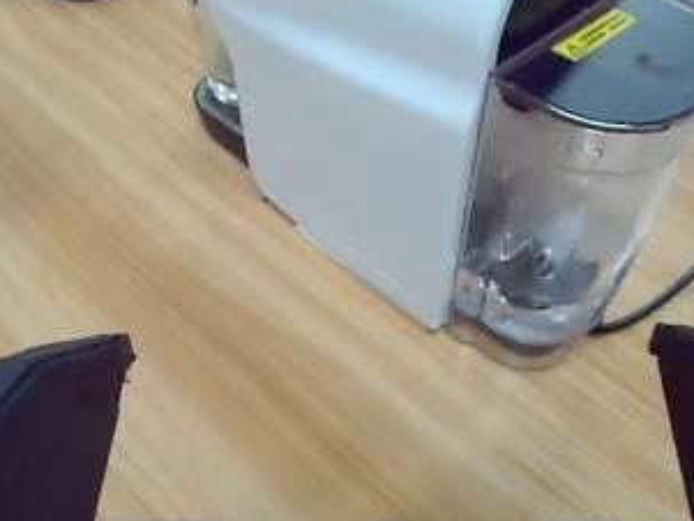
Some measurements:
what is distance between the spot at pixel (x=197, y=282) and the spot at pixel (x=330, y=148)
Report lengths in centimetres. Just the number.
12

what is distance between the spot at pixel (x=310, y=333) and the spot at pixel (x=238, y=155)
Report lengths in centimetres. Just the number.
16

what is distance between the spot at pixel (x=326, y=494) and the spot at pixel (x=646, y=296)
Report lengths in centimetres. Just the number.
24

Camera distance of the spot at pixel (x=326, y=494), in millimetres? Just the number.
331

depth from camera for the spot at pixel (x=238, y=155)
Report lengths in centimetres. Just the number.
50

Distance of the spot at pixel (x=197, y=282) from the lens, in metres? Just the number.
0.43

